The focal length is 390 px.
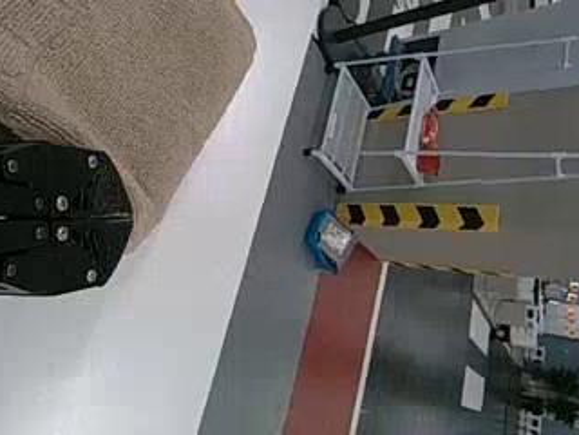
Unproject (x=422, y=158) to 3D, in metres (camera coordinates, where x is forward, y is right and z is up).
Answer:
(1.848, 0.607, 0.271)

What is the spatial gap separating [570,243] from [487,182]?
0.453m

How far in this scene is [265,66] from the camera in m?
0.364

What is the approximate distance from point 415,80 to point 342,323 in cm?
151.7

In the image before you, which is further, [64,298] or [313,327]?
[313,327]

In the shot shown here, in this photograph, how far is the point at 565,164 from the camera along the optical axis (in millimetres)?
1735

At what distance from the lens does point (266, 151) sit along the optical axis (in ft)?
1.215

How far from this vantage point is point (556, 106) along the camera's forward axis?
72.83 inches

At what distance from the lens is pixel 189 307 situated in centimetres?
29.8

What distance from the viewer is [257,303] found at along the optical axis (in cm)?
177.5

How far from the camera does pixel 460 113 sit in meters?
2.078

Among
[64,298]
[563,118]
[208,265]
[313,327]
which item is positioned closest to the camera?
[64,298]

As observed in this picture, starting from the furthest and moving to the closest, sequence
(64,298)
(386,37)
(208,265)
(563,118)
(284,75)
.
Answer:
(386,37)
(563,118)
(284,75)
(208,265)
(64,298)

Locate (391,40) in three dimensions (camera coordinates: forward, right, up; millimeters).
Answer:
(2454, 625, 1088)

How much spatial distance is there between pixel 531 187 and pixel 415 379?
8.269 feet

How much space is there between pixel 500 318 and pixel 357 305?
5.847 m

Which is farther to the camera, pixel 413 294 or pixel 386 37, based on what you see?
pixel 413 294

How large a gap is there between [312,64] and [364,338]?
1.798 metres

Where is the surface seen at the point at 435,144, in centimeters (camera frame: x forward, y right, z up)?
(187.7, 67.5, 34.2)

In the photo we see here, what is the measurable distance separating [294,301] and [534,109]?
1455 millimetres

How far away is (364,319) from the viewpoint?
2.713 m

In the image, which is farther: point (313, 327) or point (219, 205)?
point (313, 327)

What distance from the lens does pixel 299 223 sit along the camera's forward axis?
1991 millimetres
